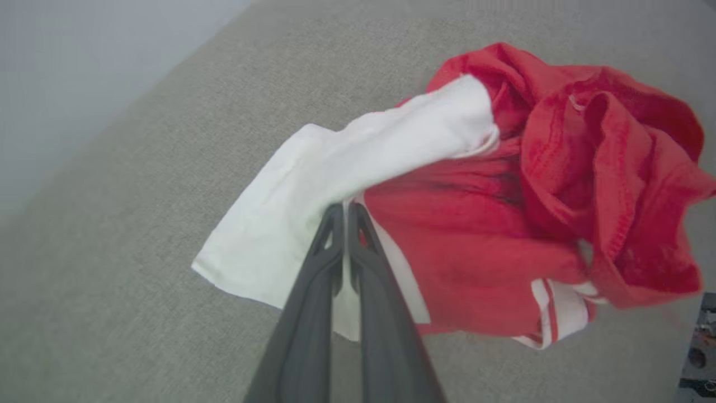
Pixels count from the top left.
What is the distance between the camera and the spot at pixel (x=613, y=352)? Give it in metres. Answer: 0.163 m.
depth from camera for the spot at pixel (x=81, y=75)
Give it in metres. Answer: 0.322 m.
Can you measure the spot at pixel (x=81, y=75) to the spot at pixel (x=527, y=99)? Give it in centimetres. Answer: 48.1 cm.
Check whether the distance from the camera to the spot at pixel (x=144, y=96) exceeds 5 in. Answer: Yes.
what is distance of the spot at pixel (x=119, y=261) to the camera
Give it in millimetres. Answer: 191 mm.
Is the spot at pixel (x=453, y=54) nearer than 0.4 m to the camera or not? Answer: Yes.
